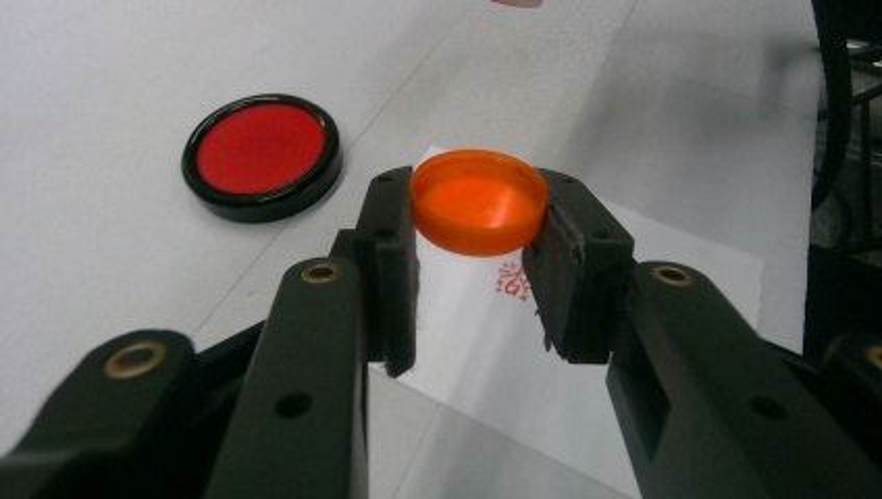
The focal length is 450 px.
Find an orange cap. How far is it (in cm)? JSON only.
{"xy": [475, 211], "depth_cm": 8.0}
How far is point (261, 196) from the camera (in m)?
0.18
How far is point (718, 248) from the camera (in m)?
0.18
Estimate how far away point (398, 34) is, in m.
0.27
